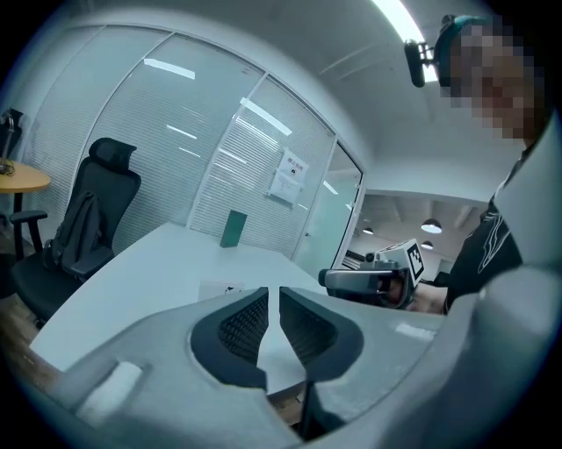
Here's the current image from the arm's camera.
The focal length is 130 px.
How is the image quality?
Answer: The image is a bit soft, with strong fisheye distortion and dark corners.
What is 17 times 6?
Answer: It's 102.
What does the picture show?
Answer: A fisheye view past dark gripper fingers shows a white table, a black office chair, glass partitions and a person on the right holding a device.
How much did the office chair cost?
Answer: Can't tell from the photo.
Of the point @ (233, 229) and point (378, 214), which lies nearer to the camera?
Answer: the point @ (233, 229)
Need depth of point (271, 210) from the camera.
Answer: 1.24 metres
